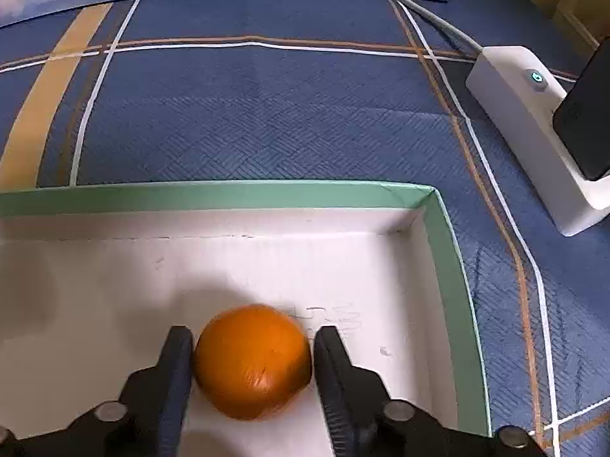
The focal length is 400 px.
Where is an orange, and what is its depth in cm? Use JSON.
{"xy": [252, 361], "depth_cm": 10.2}
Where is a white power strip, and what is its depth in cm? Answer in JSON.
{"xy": [543, 128], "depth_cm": 15.6}
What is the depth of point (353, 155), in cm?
17.5
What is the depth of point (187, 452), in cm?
11.7
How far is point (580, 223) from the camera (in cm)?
14.8
